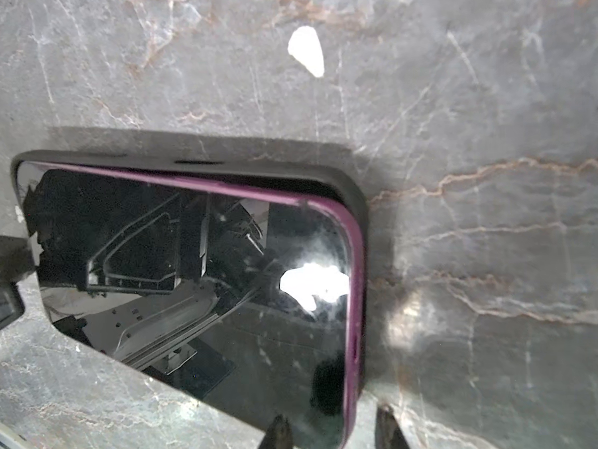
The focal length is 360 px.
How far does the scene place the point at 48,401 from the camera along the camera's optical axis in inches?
9.54

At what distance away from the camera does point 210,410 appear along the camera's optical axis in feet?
0.513

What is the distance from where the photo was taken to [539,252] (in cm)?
7.7

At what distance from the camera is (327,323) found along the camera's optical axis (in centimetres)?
9.2

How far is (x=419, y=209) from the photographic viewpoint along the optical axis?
0.089 metres

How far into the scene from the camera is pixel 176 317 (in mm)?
124

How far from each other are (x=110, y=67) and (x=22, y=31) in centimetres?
5.3

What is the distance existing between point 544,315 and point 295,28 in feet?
0.296

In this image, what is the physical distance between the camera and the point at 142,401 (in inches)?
7.22

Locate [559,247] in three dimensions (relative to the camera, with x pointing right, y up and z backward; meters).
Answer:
(0.058, -0.005, -0.075)

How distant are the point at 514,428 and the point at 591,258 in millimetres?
47

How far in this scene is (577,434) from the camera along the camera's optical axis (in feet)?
0.267

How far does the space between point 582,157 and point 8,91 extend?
21.7 cm

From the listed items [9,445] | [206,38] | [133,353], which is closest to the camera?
[206,38]

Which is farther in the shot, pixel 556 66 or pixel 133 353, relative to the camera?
pixel 133 353

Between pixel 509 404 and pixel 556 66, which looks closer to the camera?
pixel 556 66

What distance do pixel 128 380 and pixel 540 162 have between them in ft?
0.635

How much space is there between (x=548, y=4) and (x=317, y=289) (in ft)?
0.244

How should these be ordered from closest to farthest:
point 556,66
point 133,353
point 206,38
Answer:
point 556,66
point 206,38
point 133,353

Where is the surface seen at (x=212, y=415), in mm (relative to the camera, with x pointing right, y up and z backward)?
(-36, -76, -157)

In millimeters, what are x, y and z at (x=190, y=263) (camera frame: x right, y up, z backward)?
(-32, -11, -113)

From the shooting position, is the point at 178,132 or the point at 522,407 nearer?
the point at 522,407

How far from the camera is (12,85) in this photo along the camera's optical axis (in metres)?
0.171
